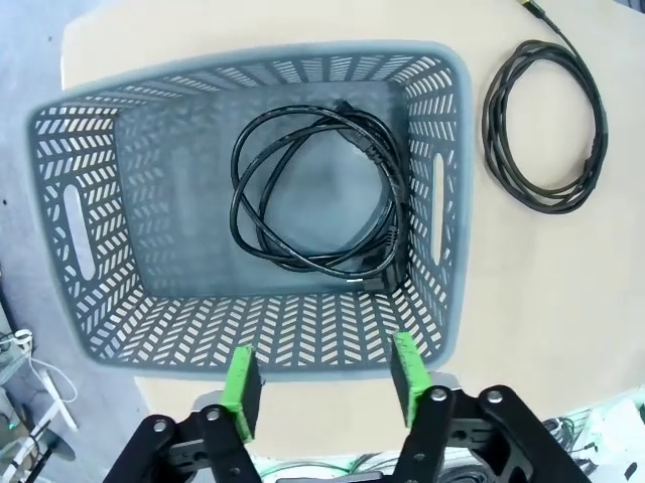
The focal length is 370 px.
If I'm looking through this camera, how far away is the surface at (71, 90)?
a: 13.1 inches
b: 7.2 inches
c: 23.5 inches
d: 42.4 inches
b
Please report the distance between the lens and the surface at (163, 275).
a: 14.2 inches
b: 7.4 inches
a
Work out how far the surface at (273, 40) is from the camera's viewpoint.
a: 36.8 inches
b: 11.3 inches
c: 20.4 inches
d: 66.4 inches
b
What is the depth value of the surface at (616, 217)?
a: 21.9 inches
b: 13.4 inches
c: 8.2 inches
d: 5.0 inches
b
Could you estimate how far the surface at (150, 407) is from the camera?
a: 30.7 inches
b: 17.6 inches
b
